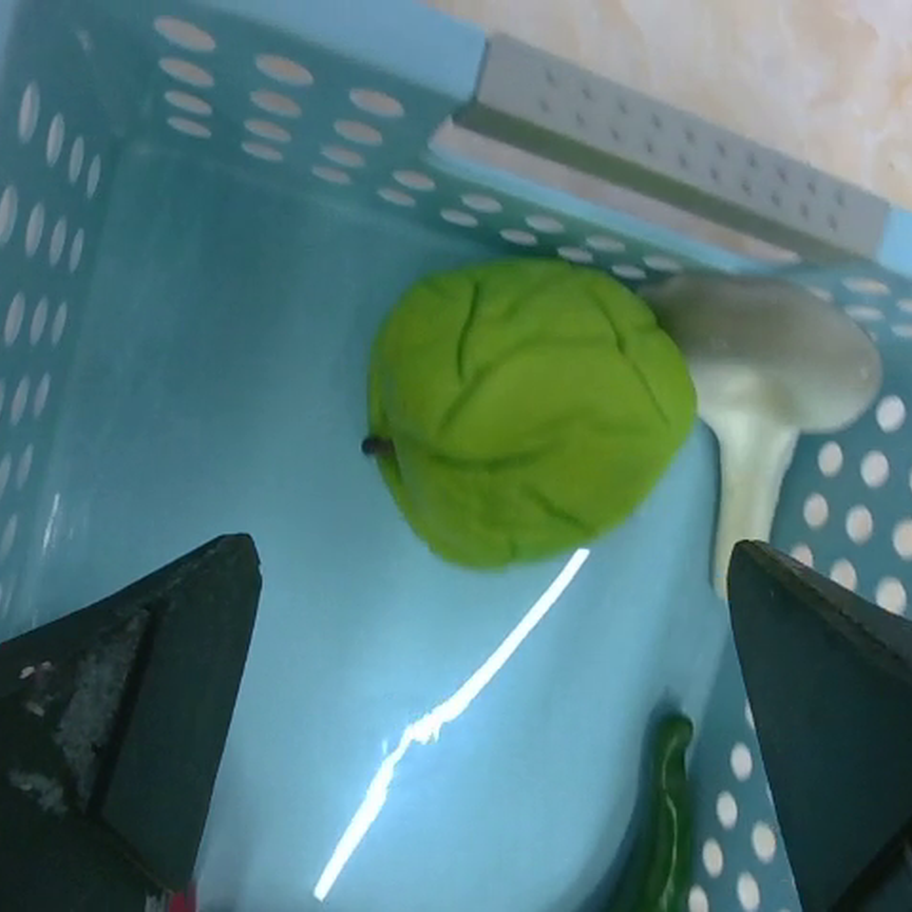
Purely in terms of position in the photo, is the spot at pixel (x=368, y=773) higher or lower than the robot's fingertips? Lower
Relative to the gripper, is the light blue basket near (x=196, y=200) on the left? Yep
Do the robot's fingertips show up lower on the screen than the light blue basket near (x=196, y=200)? Yep
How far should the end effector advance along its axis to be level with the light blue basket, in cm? 8.2 cm
